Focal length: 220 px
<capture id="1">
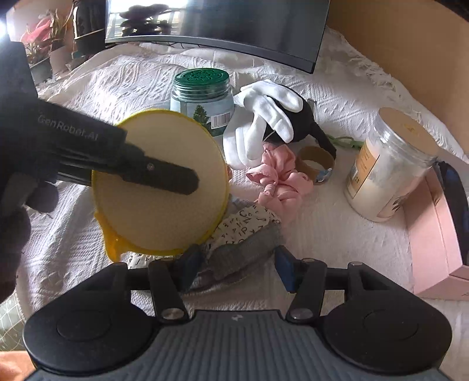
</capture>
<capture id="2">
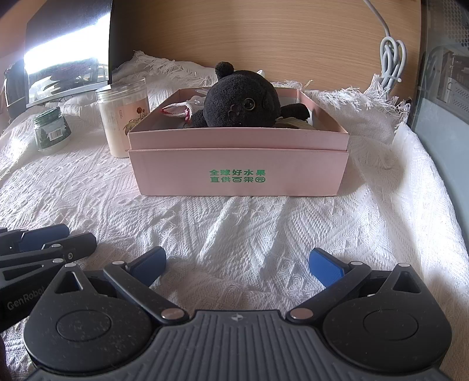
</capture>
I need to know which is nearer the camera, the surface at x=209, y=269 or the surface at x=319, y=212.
The surface at x=209, y=269.
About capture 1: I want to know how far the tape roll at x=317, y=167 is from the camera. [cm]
23.0 cm.
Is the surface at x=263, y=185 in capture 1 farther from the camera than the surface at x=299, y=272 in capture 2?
Yes.
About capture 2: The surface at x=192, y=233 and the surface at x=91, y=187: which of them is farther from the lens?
The surface at x=91, y=187.
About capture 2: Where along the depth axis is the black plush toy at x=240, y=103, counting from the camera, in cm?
16.8 cm.
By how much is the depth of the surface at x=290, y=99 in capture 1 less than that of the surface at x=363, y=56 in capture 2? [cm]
8.6 cm.
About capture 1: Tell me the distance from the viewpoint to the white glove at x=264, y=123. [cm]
19.3 cm.
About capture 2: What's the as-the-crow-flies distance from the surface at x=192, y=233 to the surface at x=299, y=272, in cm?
8.9 cm.
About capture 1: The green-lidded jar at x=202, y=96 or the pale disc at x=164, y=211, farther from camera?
The green-lidded jar.
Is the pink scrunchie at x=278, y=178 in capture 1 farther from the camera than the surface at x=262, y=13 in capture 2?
No.
